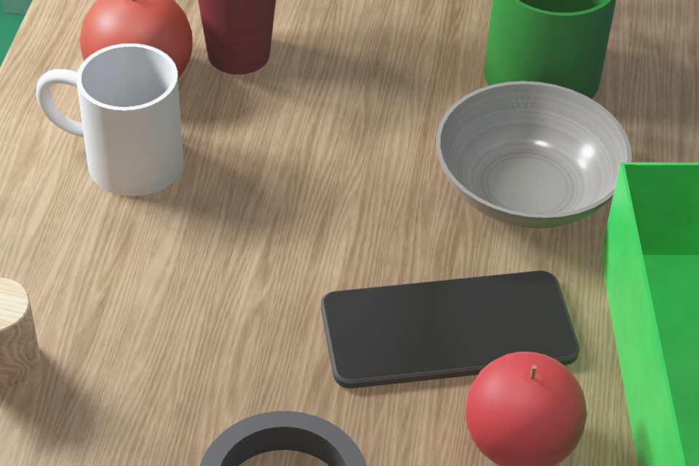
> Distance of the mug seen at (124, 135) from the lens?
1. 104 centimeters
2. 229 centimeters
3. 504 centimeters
1
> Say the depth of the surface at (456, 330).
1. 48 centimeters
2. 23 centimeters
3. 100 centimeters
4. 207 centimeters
3
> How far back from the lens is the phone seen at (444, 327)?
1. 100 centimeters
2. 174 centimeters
1
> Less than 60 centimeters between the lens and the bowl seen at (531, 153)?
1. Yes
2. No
2
